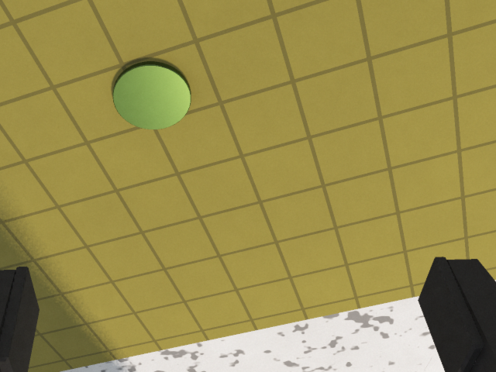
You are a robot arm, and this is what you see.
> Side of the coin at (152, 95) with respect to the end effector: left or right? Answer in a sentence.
Relative to the end effector, the coin at (152, 95) falls on the left.
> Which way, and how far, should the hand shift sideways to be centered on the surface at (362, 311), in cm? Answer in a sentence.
Compared with the fingertips, the surface at (362, 311) sits off to the side by 6.0 cm right.
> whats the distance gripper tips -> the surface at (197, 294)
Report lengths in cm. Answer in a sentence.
The surface at (197, 294) is located 10.9 cm from the end effector's fingertips.
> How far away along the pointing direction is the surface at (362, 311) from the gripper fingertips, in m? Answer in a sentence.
Along where the gripper points, the separation between its tips and the surface at (362, 311) is 0.066 m.
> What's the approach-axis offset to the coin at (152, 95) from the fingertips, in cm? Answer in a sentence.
Measured along the approach axis, the fingertips are short of the coin at (152, 95) by 6.2 cm.
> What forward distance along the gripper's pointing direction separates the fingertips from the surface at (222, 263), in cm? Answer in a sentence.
Moving straight along its axis, the tool tip reaches the level of the surface at (222, 263) after 6.6 cm.
